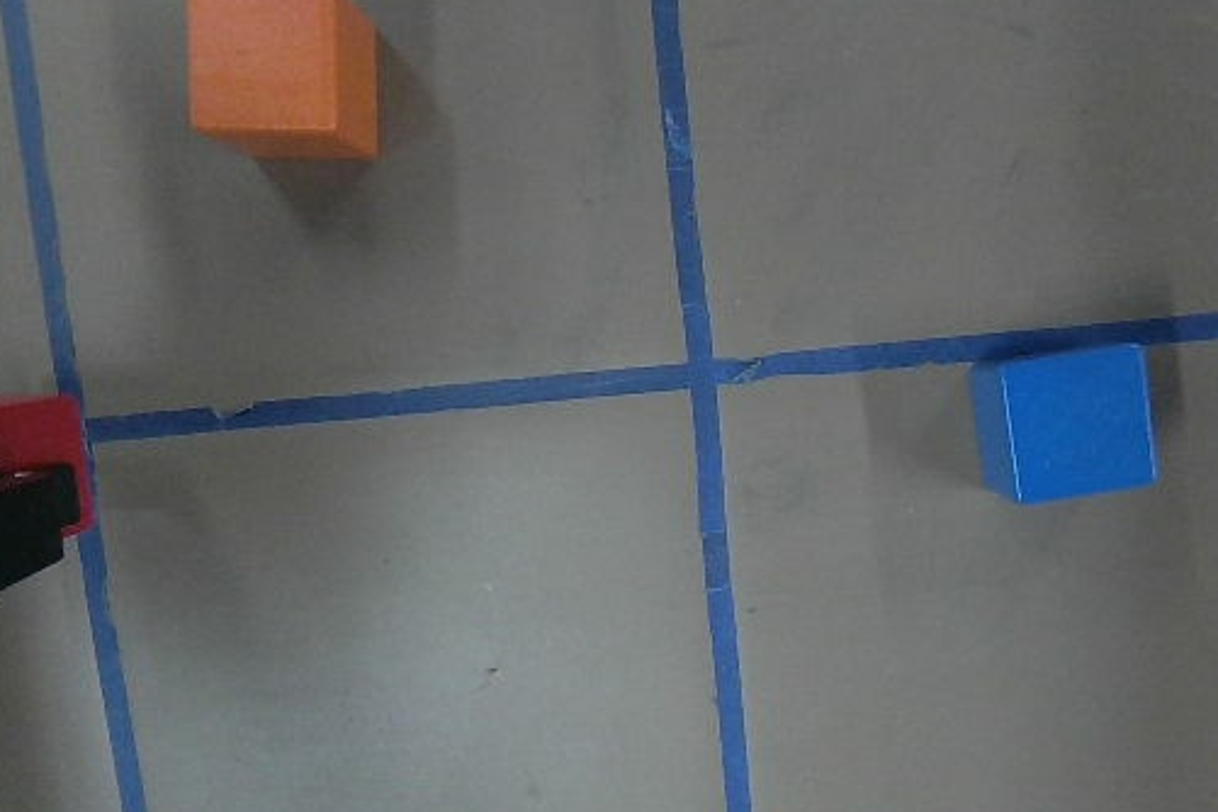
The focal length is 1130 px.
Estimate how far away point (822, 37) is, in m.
0.418
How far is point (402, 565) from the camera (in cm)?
44.8
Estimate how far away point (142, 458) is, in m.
0.443
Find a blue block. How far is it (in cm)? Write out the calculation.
Pixel: (1061, 421)
Edge pixels: (979, 436), (1148, 415)
Size in the image = √((1148 − 979)² + (436 − 415)²) = 170 px
True size ≈ 5.9 cm
Distance = focal length × true size ÷ size in the image = 1130 × 5.9 ÷ 170 = 39.2 cm
